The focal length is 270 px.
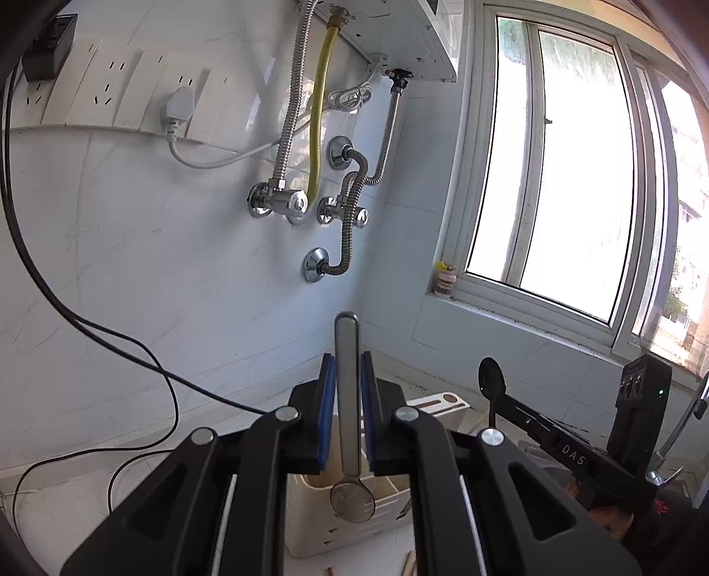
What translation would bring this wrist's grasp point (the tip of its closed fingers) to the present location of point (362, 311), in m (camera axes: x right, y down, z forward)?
(0.035, 0.003, 0.577)

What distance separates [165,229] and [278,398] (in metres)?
0.37

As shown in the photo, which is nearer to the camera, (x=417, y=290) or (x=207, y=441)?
(x=207, y=441)

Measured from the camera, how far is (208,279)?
0.32m

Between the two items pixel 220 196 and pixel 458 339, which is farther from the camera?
pixel 458 339

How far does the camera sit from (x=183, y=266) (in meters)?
0.28

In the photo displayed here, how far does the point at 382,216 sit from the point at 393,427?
616 millimetres

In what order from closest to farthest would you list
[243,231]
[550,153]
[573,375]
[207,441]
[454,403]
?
[207,441], [454,403], [243,231], [573,375], [550,153]

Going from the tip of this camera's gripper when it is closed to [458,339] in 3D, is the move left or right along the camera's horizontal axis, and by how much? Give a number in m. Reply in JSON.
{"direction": "right", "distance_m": 0.250}

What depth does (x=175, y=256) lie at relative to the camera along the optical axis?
265mm

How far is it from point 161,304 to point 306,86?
36.0cm

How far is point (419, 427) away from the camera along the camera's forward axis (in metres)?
0.07

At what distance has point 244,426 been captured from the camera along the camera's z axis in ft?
1.28

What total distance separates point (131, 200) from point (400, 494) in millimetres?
391

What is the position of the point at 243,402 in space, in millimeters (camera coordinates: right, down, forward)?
(-185, 184, 424)

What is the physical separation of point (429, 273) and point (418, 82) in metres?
0.51

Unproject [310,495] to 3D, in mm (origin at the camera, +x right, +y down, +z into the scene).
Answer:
(-27, 139, 152)

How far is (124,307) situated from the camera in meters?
0.23

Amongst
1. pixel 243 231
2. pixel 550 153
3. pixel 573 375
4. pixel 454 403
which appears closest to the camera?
pixel 454 403

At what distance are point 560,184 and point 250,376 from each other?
33.03 inches

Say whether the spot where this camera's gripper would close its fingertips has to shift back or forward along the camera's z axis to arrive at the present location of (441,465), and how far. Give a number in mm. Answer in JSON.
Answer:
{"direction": "back", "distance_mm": 74}

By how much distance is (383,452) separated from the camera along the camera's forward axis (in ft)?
0.23

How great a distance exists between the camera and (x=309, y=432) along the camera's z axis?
0.07 metres

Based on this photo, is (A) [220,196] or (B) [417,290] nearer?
(A) [220,196]

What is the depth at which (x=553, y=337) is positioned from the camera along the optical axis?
1.570 feet

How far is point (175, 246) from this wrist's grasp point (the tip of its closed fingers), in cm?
25.5

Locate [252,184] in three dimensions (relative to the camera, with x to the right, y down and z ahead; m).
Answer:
(-0.127, -0.149, 0.320)
